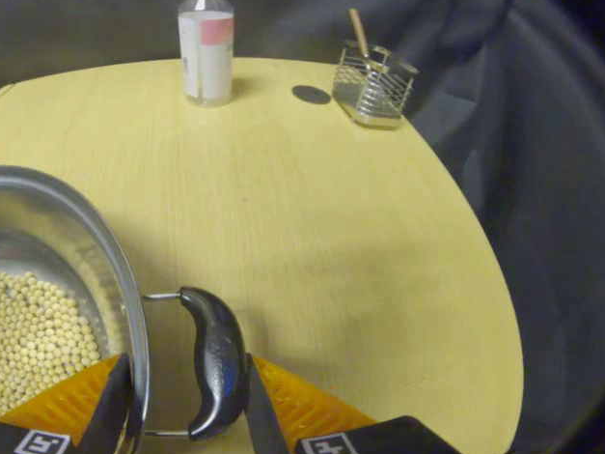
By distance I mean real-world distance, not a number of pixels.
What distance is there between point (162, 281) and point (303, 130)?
256 millimetres

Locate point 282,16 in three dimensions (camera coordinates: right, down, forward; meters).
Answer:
(0.006, -0.395, 0.413)

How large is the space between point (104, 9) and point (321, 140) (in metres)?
0.412

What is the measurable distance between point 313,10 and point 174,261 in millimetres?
504

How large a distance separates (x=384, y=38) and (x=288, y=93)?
0.274 metres

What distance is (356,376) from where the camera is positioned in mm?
200

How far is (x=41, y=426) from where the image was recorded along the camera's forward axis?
0.050m

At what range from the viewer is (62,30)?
29.3cm

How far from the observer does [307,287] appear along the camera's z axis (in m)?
0.232

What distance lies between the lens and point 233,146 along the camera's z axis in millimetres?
310

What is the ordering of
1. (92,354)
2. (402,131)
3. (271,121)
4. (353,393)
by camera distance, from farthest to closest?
(402,131)
(271,121)
(353,393)
(92,354)

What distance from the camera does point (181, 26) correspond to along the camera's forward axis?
260mm

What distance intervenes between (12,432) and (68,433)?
1.9 cm

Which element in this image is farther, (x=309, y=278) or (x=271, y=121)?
(x=271, y=121)

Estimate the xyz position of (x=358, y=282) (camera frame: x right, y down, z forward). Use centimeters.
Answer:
(4.7, 4.9, 24.7)

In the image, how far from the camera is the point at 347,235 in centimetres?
27.4

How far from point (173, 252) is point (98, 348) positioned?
9.9 cm

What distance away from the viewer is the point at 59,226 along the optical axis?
139 mm

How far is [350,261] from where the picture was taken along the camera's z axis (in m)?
0.258

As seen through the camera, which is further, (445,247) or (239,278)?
(445,247)

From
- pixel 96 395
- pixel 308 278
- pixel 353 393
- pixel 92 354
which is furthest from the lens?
pixel 308 278

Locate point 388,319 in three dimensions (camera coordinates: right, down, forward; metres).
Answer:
(0.074, 0.080, 0.235)

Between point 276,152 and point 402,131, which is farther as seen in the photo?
point 402,131
